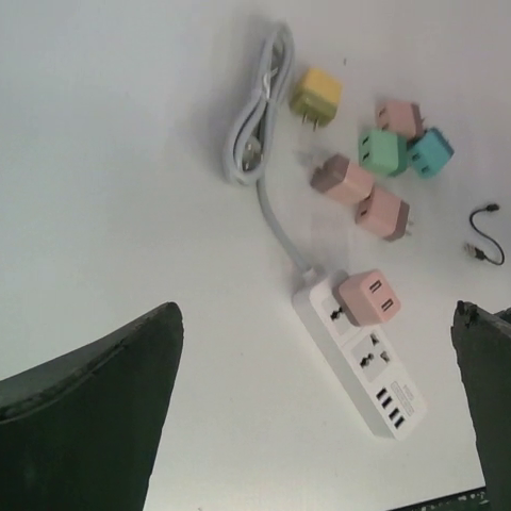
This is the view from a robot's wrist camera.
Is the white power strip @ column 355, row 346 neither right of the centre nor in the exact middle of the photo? no
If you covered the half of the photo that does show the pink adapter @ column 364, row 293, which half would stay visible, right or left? left
